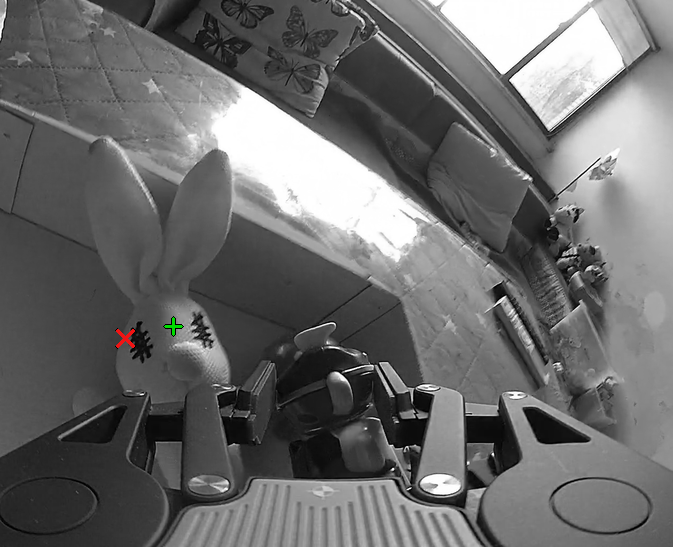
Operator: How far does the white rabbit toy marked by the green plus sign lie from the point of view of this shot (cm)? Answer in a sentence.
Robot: From the viewpoint of this photo, the white rabbit toy marked by the green plus sign is 15.0 centimeters away.
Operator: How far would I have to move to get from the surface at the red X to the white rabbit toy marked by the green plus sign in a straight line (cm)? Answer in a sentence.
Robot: As the crow flies, the surface at the red X to the white rabbit toy marked by the green plus sign is 2.5 centimeters.
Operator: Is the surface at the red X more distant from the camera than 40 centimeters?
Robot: no
